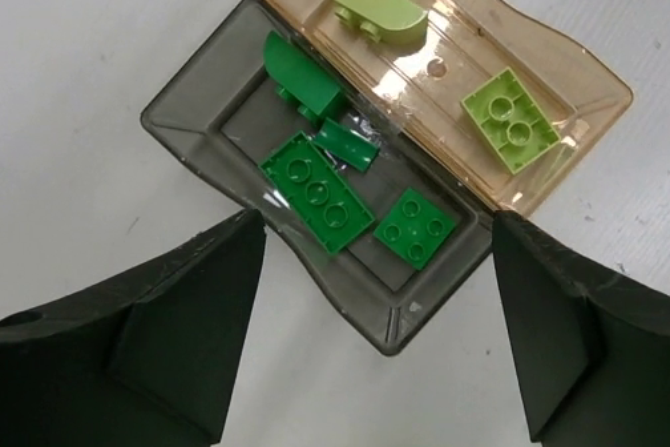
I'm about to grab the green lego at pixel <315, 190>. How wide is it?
3.1 centimetres
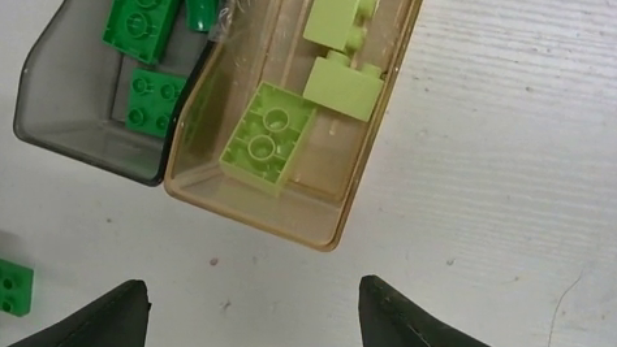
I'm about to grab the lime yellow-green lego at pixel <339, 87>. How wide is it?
1.9 centimetres
